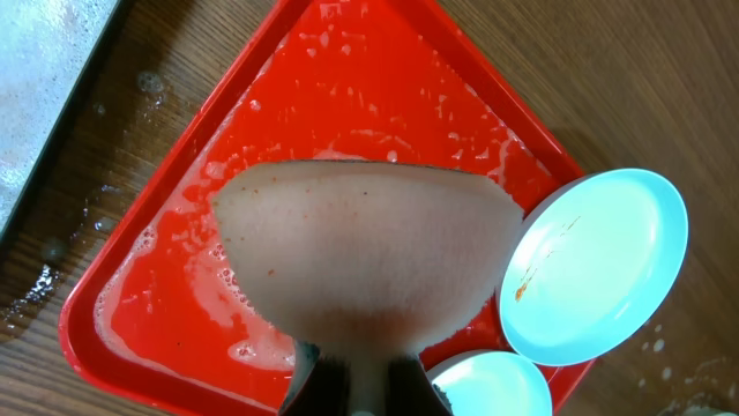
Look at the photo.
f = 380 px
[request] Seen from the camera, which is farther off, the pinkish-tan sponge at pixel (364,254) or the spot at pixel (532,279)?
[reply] the spot at pixel (532,279)
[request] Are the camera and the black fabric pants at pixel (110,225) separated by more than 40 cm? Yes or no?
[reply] not visible
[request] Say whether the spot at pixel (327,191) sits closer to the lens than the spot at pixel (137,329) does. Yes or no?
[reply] yes
